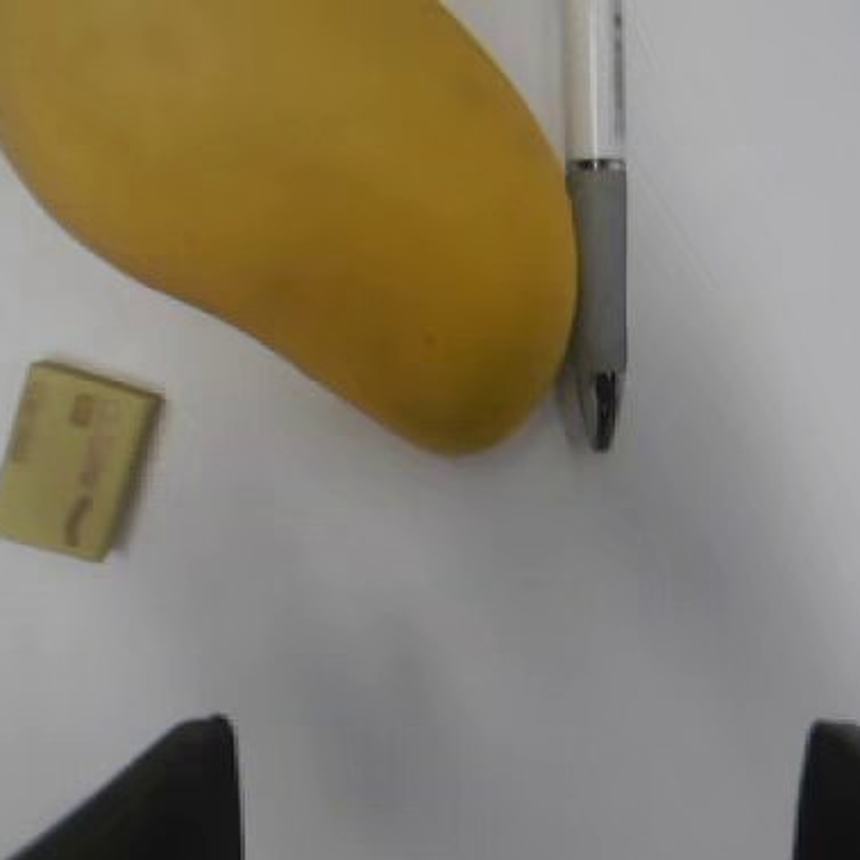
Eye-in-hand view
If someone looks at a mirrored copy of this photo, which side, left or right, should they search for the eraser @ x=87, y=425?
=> right
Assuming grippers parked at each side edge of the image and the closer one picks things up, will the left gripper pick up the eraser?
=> yes
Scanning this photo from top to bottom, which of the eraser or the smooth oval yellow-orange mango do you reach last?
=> the eraser
